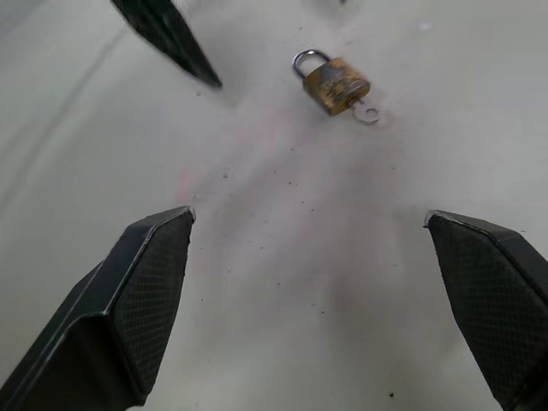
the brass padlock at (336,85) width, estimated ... 2.0 cm
